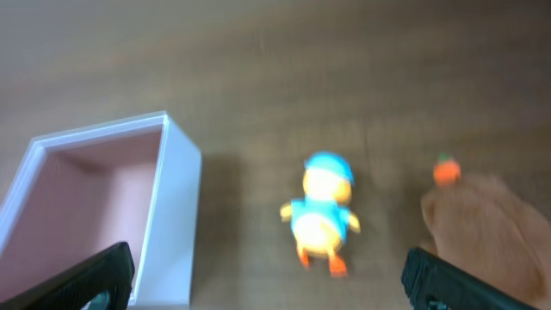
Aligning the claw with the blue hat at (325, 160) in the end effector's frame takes 55 mm right and 58 mm down.
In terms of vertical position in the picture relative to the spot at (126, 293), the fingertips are further up.
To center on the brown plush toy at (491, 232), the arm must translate right.
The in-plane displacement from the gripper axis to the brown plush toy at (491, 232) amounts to 155 mm right and 61 mm down.
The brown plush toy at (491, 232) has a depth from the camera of 196 mm.
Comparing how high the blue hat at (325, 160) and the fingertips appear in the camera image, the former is higher.
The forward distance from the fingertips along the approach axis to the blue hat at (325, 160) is 195 mm.
